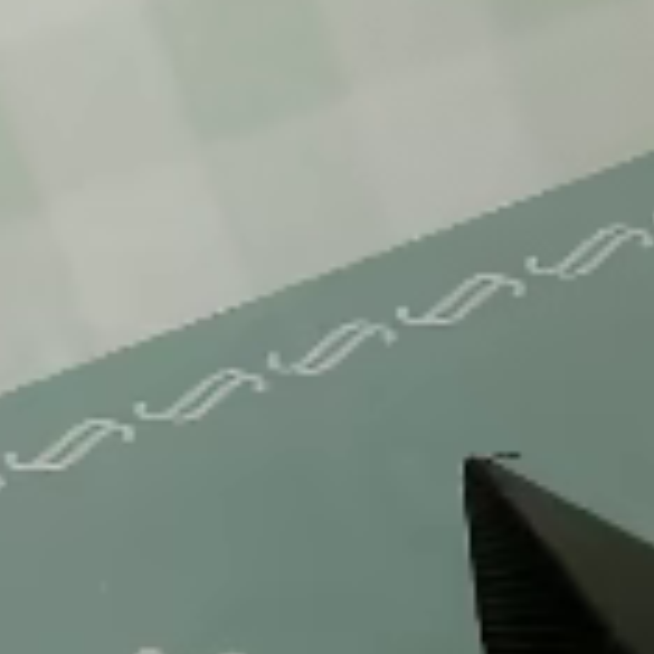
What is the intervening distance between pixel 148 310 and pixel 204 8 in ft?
0.245

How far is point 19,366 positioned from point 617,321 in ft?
0.498

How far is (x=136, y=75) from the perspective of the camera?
1.048ft

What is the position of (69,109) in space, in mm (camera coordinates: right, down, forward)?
(-62, -52, 318)

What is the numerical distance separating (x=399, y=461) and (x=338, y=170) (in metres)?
0.076

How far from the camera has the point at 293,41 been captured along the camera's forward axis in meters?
0.325

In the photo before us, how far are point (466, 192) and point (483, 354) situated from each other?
4.1cm

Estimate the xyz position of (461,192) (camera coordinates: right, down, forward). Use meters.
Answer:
(0.033, -0.034, 0.338)

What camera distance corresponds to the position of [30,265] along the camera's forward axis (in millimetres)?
323

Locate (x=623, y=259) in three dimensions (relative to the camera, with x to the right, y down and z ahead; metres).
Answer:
(0.075, -0.017, 0.348)

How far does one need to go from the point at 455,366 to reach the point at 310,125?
71mm

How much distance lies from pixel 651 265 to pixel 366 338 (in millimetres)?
76

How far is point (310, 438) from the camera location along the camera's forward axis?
1.118 ft

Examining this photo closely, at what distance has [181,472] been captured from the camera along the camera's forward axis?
0.336m

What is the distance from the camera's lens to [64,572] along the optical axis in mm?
335

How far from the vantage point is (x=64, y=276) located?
12.78 inches

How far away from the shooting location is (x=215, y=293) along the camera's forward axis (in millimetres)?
332

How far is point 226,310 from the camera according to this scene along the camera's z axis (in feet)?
1.093
